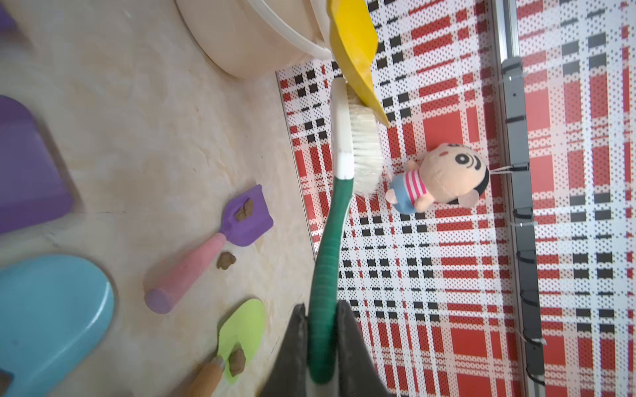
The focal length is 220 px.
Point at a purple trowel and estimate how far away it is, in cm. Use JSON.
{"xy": [241, 232], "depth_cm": 32.6}
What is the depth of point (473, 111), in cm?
45.4
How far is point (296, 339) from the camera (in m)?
0.07
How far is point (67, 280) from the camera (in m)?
0.15
